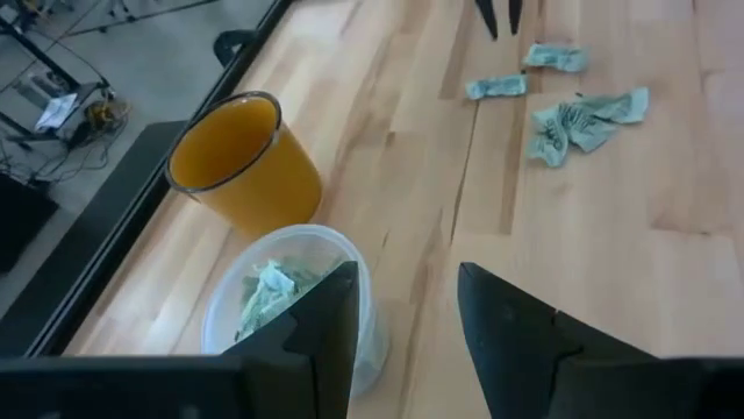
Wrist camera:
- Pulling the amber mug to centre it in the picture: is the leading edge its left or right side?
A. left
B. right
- B.
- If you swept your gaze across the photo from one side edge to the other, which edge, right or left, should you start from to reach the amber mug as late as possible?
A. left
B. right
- B.
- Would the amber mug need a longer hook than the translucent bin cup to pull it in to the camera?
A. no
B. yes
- B.
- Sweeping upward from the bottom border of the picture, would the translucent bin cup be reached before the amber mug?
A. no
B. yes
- B.
